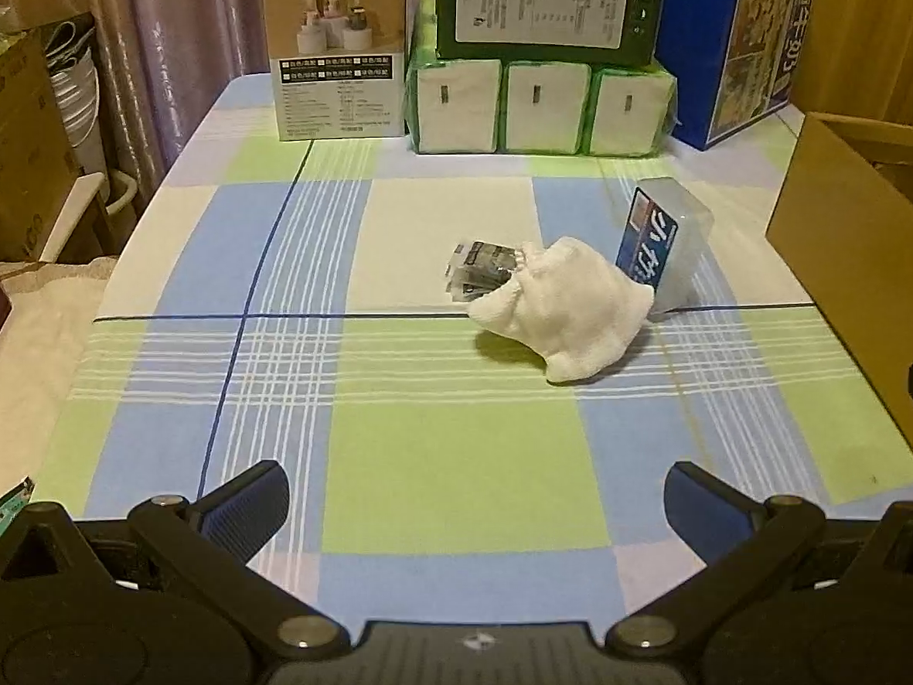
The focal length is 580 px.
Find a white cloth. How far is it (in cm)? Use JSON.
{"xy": [568, 305], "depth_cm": 33.6}
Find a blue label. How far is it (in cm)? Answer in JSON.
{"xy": [649, 231], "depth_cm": 37.4}
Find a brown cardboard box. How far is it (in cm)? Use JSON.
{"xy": [894, 227], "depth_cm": 31.7}
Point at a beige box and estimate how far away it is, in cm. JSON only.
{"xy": [336, 4], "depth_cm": 45.9}
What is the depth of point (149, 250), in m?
0.43
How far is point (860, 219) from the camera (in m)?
0.35
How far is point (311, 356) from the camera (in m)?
0.37
